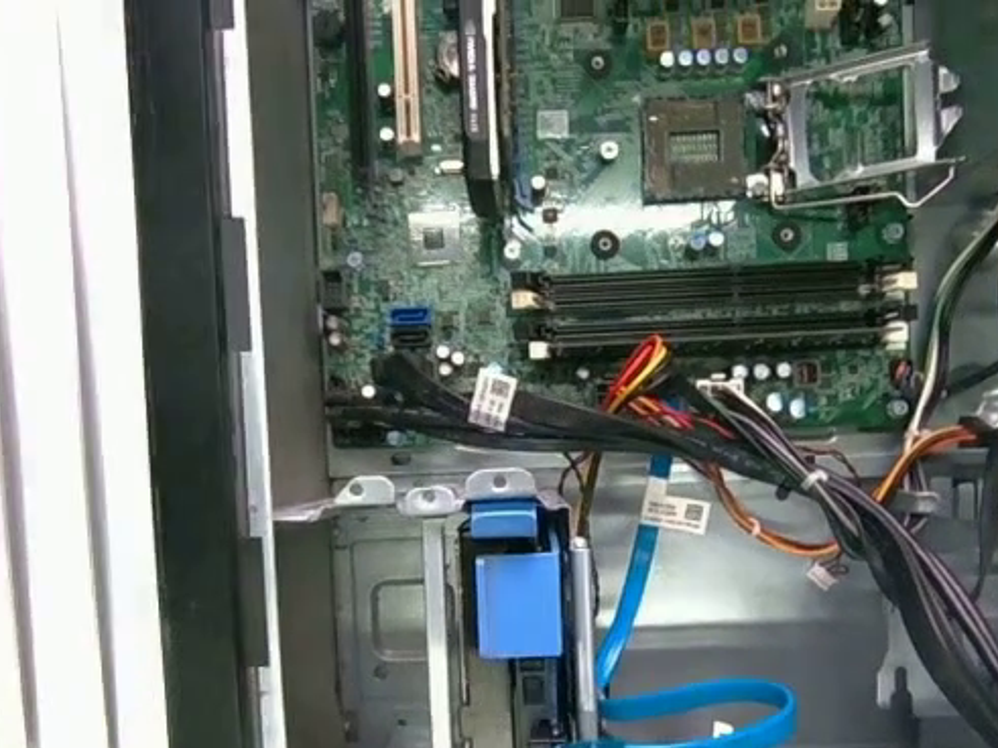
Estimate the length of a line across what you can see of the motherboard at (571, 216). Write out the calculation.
True span ≈ 24.3 cm
Edge pixels: (320, 216), (907, 216)
Apparent span = 907 − 320 = 587 px
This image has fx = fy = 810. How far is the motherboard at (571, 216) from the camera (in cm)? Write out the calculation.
Depth = focal length × true span ÷ apparent span = 810 × 24.3 ÷ 587 = 33.5 cm
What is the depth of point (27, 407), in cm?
37.1
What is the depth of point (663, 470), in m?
0.294
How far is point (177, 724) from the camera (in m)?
0.191
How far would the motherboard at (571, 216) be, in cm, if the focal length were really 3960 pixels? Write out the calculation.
Depth = focal length × true span ÷ apparent span = 3960 × 24.3 ÷ 587 = 163.9 cm
